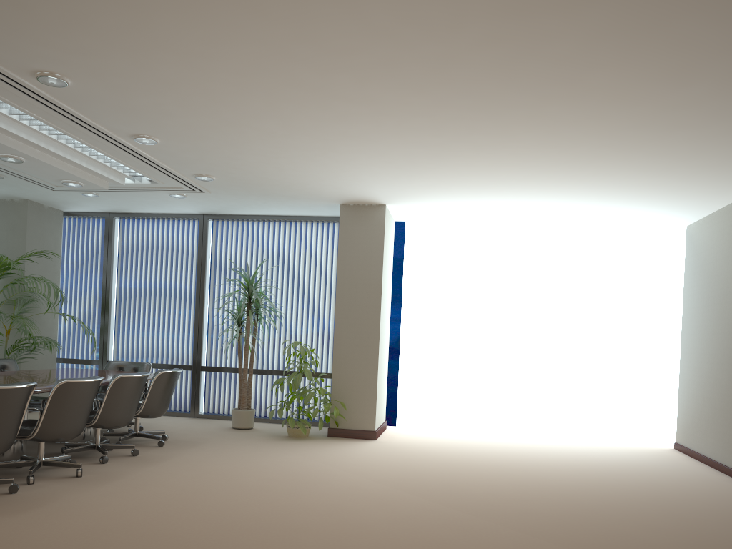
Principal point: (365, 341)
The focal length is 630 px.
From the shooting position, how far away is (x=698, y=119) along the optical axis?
4679mm

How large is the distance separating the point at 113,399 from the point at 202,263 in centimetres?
382

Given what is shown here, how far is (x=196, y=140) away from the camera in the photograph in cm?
577

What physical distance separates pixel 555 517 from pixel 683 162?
135 inches

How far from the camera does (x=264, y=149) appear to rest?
19.5 ft

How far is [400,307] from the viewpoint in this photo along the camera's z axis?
35238 millimetres

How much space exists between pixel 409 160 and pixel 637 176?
230 centimetres

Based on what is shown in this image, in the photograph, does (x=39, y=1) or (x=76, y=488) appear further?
(x=76, y=488)

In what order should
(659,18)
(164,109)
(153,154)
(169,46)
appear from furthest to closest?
(153,154)
(164,109)
(169,46)
(659,18)

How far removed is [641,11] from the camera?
323cm

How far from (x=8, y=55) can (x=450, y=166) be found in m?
3.81

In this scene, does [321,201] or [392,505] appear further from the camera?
[321,201]

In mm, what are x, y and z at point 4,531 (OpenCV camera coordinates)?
(-2238, 1176, 3905)

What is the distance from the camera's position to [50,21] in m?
3.63

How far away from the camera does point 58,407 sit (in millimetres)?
5150

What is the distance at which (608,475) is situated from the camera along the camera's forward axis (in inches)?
259

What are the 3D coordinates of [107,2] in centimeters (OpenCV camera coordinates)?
(-139, -183, 339)

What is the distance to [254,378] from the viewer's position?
9363 millimetres

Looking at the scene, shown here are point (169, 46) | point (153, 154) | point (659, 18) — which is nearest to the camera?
point (659, 18)

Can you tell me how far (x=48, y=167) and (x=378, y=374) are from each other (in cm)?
441

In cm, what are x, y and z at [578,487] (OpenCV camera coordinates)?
(200, 137, 593)

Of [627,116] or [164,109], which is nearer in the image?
[627,116]

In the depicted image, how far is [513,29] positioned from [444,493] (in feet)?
11.8
